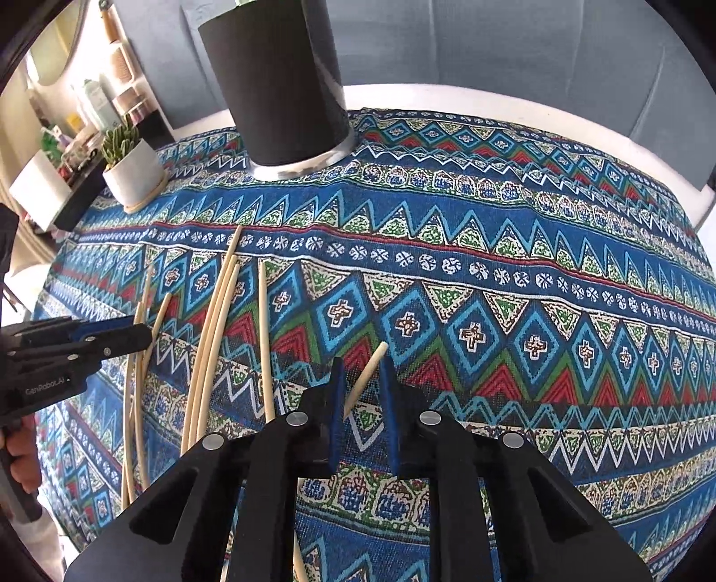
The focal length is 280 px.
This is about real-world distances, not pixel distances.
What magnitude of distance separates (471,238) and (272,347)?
0.136 m

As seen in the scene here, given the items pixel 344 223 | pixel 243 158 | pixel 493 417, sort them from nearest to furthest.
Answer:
pixel 493 417 < pixel 344 223 < pixel 243 158

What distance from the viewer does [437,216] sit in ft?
0.577

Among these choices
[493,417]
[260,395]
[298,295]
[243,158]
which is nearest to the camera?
[493,417]

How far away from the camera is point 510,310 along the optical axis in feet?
0.445

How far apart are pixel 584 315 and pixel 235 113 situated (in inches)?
11.87

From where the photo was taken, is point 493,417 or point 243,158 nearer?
point 493,417

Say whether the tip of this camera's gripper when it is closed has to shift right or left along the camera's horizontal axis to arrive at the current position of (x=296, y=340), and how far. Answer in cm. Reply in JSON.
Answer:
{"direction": "left", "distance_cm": 3.4}

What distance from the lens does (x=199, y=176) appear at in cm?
25.0

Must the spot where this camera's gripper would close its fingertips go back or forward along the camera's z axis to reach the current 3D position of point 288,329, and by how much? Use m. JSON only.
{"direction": "forward", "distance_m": 0.019}

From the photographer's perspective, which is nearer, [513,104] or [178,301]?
[178,301]

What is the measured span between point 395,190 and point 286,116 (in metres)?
0.107

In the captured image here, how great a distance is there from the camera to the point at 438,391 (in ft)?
0.400

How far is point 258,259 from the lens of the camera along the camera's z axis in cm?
17.8

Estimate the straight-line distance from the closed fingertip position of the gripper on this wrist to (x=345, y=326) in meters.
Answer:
0.028

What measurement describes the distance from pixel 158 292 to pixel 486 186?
0.900ft

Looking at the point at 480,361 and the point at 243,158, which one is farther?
the point at 243,158

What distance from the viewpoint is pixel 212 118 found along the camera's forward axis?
0.415 meters

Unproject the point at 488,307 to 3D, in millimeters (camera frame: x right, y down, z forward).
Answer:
(72, 5, 138)

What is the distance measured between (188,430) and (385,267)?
152mm

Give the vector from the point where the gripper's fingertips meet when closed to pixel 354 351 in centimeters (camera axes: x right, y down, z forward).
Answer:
(-0.3, -1.0, 0.8)

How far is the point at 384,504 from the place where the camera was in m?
0.097

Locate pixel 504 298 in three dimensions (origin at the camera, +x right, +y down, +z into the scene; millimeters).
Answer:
(83, 0, 140)

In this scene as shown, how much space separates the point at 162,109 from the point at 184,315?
595 mm

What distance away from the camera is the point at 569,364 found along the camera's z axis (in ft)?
0.372

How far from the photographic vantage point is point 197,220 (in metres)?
0.211

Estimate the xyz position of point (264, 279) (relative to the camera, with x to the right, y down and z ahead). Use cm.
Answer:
(-5.9, -1.2, 16.7)
